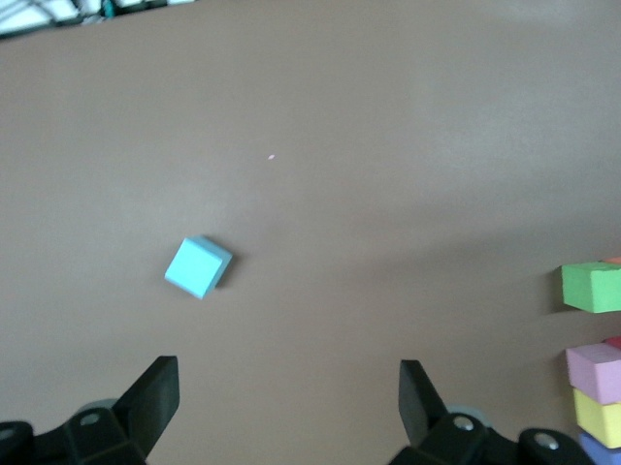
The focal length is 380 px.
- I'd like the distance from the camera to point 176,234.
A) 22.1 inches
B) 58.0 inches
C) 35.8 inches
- A
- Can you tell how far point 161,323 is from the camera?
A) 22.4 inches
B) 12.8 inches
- A
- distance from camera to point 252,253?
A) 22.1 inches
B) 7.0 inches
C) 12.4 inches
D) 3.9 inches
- A
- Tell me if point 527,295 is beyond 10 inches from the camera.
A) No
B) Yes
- B
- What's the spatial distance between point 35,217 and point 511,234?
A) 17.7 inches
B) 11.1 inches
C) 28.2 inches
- C
